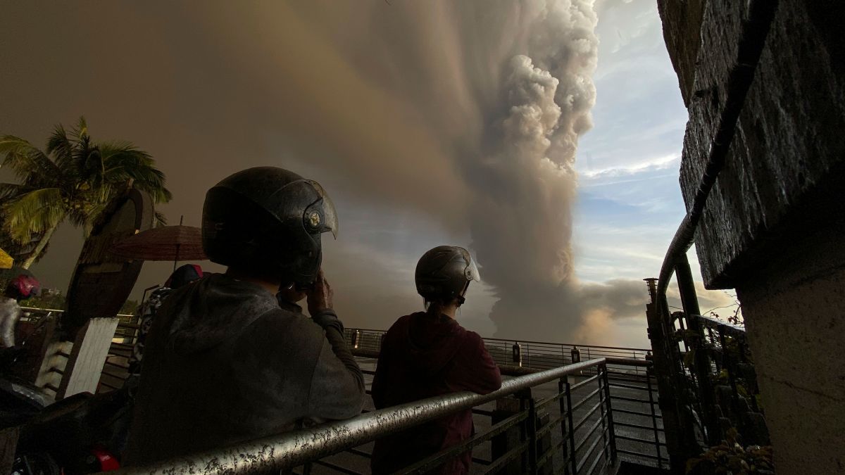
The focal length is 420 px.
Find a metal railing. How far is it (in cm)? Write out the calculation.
Pixel: (535, 428)
Edges: (126, 469), (612, 415)
Size in the image = √((612 − 126)² + (469 − 415)²) = 489 px
True size ≈ 197.6 cm
Depth = focal length × true size / size in the image = 420 × 197.6 / 489 = 169.7 cm
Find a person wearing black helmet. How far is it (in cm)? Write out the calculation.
Pixel: (246, 326)
Edges: (198, 450), (303, 179)
Size in the image = √((303 − 198)² + (450 − 179)²) = 291 px
True size ≈ 66.1 cm
Depth = focal length × true size / size in the image = 420 × 66.1 / 291 = 95.4 cm
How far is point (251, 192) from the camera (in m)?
1.183
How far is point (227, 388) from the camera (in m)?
0.889
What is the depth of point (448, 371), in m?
1.624
